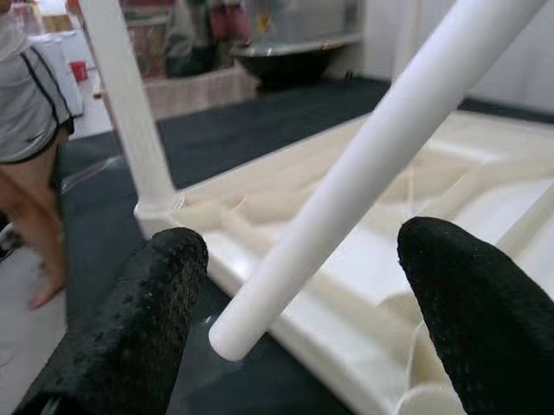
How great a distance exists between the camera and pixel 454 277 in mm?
77

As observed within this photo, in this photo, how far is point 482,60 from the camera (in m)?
0.099

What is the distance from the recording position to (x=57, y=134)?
1.054 metres

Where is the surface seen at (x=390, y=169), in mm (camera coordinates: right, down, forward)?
(33, -11, 104)

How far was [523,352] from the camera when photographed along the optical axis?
5.9cm

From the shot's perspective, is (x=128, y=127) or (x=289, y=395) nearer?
(x=289, y=395)

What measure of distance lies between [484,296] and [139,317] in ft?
0.215

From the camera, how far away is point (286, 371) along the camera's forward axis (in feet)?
0.827

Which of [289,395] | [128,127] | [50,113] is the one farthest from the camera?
[50,113]

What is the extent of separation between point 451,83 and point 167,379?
4.09 inches

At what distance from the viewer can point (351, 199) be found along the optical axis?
0.348ft

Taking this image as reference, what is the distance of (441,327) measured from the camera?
0.267 ft

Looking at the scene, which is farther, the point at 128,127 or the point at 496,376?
the point at 128,127

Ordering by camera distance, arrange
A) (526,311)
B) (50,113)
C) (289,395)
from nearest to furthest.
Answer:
(526,311), (289,395), (50,113)

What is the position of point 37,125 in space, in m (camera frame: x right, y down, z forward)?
(-0.695, -0.236, 1.002)

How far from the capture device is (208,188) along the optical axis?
1.389 ft

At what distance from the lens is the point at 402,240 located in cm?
10.1

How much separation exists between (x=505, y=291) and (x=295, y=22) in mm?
1083

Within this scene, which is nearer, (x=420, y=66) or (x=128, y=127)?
(x=420, y=66)

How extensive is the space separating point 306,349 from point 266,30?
1085 millimetres

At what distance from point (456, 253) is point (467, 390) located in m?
0.028

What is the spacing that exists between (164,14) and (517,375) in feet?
4.570

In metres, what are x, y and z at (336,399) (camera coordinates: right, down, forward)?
(0.037, 0.127, 0.229)
